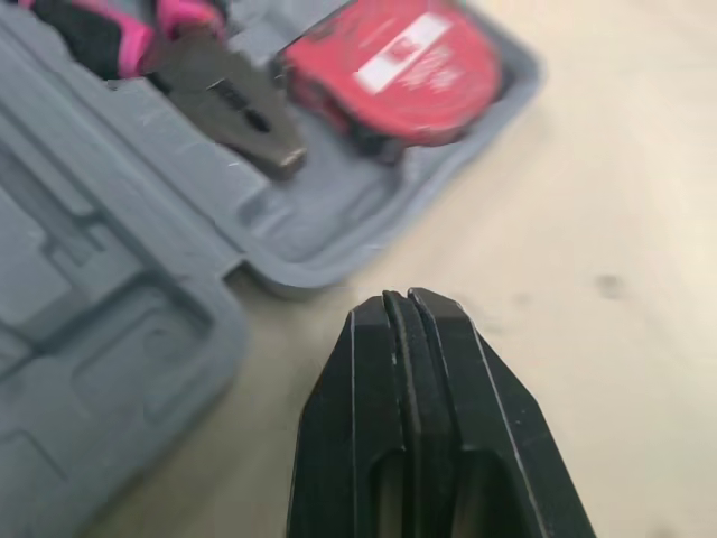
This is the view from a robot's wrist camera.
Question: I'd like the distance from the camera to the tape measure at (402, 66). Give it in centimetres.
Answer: Depth: 13 centimetres.

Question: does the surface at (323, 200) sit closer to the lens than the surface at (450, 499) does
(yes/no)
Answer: No.

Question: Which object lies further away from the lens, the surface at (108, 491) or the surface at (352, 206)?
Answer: The surface at (352, 206) is the more distant one.

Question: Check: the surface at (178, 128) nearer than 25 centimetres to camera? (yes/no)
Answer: Yes.

